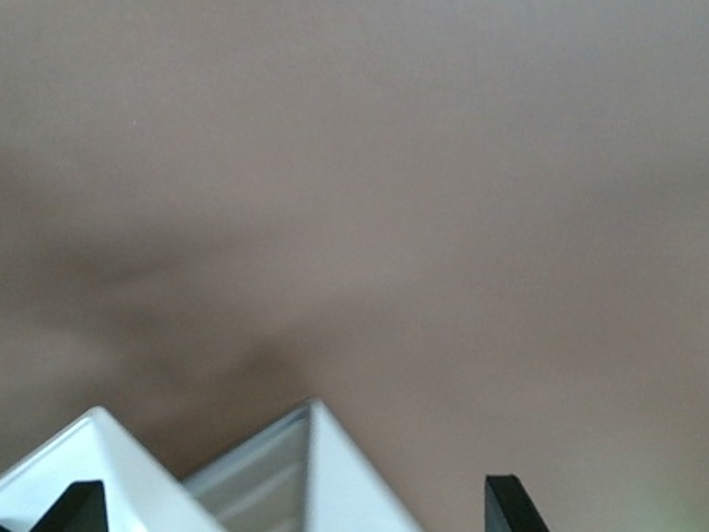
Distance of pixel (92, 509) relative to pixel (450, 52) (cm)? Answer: Approximately 43.1 centimeters.
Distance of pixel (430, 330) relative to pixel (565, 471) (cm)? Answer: Approximately 19.2 centimeters.
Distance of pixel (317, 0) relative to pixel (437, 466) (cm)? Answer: Approximately 41.0 centimeters.
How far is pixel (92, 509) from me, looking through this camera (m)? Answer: Its depth is about 0.139 meters.
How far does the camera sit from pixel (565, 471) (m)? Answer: Somewhere near 0.597 meters.
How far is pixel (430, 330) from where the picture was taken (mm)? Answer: About 551 millimeters.
